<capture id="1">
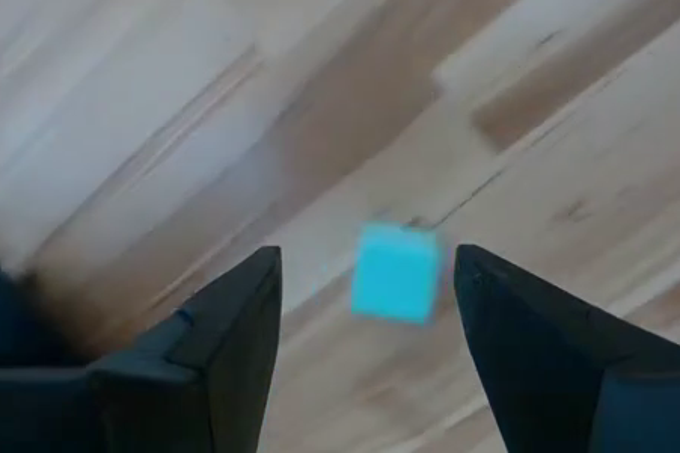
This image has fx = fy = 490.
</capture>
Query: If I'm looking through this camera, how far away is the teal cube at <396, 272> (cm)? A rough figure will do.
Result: 18 cm
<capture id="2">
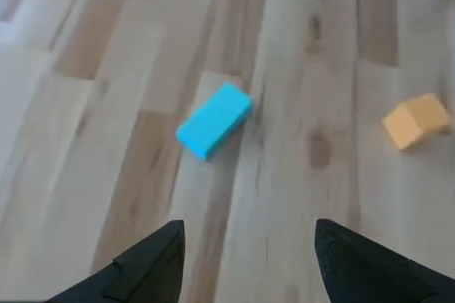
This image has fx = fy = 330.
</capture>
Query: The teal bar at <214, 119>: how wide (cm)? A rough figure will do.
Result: 3 cm
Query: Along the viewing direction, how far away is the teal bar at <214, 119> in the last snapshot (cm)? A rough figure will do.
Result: 25 cm
